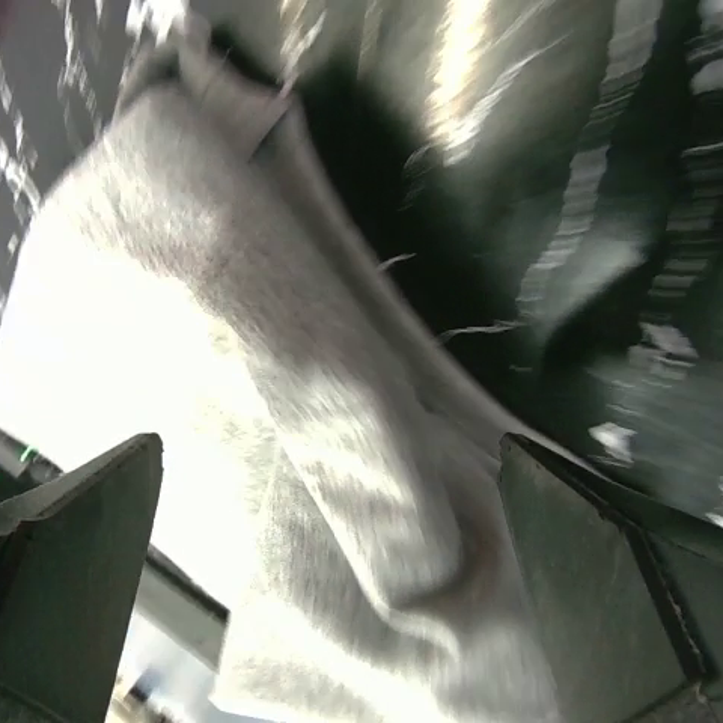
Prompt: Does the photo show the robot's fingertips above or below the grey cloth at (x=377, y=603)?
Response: above

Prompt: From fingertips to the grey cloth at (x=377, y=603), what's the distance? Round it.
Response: 4 cm

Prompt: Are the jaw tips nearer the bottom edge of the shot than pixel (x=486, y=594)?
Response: no

